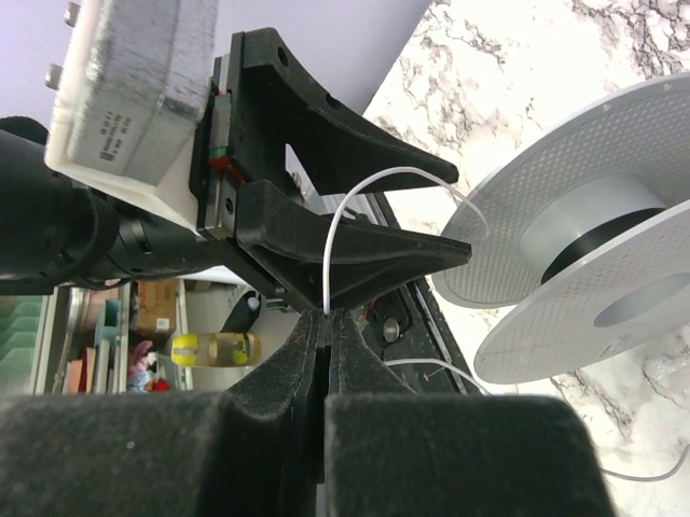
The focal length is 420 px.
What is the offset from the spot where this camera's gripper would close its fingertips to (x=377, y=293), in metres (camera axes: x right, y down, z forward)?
(0.022, -0.003, 0.070)

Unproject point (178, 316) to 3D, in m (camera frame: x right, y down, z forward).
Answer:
(-0.921, 0.301, 2.294)

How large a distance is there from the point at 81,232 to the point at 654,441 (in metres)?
0.39

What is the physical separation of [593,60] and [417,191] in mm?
236

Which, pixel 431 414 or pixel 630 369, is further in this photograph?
pixel 630 369

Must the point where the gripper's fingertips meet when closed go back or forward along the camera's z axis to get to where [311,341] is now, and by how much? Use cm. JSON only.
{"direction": "back", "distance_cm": 4.4}

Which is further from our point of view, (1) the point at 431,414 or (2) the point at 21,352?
(2) the point at 21,352

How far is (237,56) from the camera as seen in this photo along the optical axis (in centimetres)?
15.9

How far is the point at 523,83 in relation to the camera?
43.3 centimetres

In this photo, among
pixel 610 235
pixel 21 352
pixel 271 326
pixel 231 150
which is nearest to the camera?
pixel 231 150

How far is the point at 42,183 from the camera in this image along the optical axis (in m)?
0.15

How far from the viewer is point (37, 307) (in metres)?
2.06

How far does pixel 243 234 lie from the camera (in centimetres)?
13.5

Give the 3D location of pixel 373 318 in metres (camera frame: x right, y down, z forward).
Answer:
(0.036, 0.080, 0.591)

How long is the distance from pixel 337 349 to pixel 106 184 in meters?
0.08

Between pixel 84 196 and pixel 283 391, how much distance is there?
13.9 cm

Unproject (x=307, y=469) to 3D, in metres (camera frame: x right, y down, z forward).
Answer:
(-0.006, 0.030, 0.061)

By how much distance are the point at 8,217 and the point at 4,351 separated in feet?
7.61

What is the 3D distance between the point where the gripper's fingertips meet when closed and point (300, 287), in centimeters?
3.4

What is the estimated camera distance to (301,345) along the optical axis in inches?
4.04

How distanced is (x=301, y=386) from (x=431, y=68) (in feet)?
1.84

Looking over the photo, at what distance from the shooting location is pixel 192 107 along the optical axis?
0.10 meters

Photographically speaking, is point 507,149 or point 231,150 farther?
point 507,149

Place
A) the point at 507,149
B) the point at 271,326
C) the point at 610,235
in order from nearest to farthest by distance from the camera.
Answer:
1. the point at 610,235
2. the point at 507,149
3. the point at 271,326

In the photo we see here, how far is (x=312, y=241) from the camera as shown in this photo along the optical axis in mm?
155

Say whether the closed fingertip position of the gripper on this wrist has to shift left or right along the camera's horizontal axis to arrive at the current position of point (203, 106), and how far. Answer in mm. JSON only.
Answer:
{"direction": "left", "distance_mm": 27}

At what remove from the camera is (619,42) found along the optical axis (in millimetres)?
357
